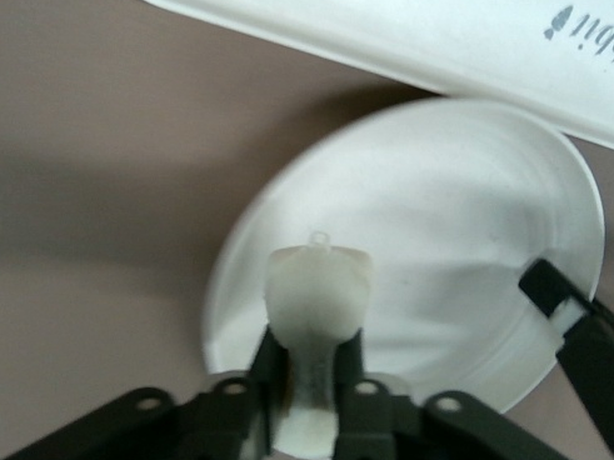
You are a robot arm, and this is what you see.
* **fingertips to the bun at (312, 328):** 1.6 in
